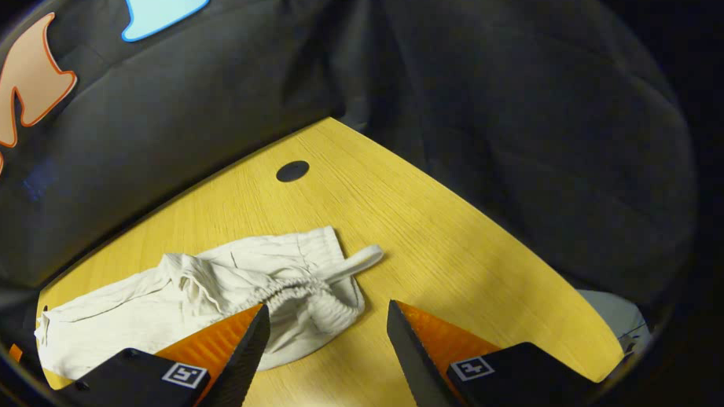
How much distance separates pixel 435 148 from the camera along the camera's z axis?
67.5 cm

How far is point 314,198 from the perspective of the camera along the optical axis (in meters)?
0.33

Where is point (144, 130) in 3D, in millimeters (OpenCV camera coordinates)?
(-357, -144, 289)

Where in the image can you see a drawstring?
(358, 262)

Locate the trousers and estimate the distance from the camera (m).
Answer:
(189, 298), 0.183 m

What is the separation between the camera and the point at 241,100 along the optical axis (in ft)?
1.24

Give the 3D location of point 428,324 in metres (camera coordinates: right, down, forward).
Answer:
(0.037, 0.070, 0.114)

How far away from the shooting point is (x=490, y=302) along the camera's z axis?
18.4 cm

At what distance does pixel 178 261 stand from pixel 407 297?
0.800ft

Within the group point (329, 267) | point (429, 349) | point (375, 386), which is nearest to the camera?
point (429, 349)

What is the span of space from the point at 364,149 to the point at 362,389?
36.3 centimetres

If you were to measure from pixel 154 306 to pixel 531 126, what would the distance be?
71.2cm

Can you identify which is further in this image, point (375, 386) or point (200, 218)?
point (200, 218)

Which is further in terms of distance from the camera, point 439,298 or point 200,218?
point 200,218

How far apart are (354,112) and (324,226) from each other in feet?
1.25

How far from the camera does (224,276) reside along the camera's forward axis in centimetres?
22.4

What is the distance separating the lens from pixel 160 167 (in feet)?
1.13

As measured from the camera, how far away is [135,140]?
287 mm

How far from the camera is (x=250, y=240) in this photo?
0.27 meters

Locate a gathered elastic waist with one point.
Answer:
(299, 298)
